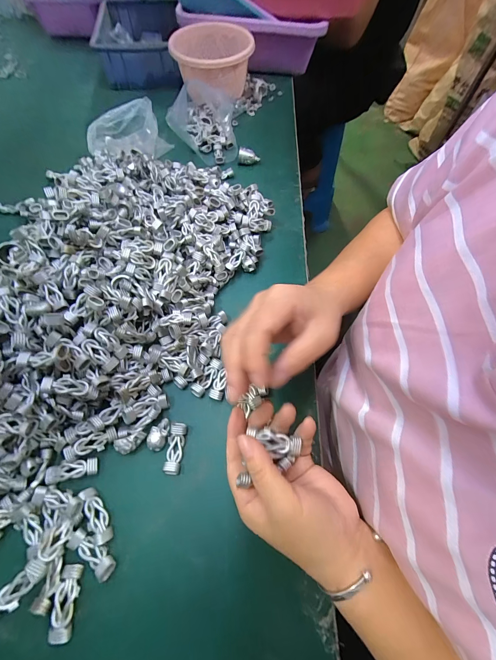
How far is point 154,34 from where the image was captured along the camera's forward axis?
66.1 cm

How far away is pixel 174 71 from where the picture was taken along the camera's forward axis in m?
0.570

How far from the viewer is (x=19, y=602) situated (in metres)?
0.221

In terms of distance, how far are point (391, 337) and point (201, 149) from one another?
0.465 m

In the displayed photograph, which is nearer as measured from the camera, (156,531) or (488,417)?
(488,417)

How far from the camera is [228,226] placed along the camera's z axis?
0.394m

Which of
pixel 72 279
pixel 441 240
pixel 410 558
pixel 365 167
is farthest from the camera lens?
pixel 365 167

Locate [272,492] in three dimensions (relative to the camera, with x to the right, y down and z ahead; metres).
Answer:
(0.017, 0.112, 0.193)

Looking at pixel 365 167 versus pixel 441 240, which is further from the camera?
pixel 365 167

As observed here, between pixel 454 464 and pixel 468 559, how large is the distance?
0.045 metres

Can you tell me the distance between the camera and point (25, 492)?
0.245 meters

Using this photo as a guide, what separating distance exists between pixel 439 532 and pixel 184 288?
292 mm

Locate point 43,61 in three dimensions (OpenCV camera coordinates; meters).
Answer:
(-0.476, -0.626, 0.654)

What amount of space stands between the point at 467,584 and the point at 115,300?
12.93 inches

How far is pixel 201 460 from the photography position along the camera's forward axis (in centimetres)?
27.8

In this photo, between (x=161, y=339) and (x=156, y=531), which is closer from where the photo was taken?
(x=156, y=531)

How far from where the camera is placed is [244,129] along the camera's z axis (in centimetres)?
52.0

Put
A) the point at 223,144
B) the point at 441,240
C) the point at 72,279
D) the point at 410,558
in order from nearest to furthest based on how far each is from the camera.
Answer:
1. the point at 410,558
2. the point at 441,240
3. the point at 72,279
4. the point at 223,144

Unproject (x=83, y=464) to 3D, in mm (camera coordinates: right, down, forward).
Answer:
(-154, 126, 263)

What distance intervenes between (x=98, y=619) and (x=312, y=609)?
6.71 inches

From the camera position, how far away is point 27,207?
0.418 metres

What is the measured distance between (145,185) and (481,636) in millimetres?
498

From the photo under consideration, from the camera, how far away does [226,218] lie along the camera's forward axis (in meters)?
0.395
